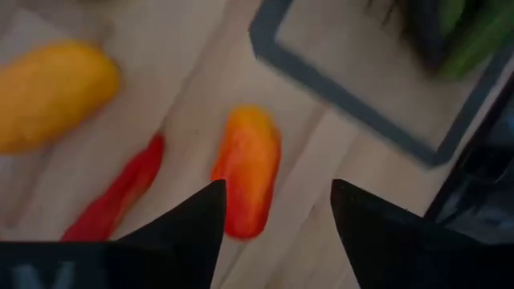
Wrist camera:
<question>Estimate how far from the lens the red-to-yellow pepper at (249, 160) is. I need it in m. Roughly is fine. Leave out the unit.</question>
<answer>0.22</answer>
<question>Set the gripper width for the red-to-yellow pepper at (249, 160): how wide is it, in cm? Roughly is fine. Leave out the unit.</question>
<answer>5</answer>
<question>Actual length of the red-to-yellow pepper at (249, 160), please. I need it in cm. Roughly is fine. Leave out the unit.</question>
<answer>12</answer>
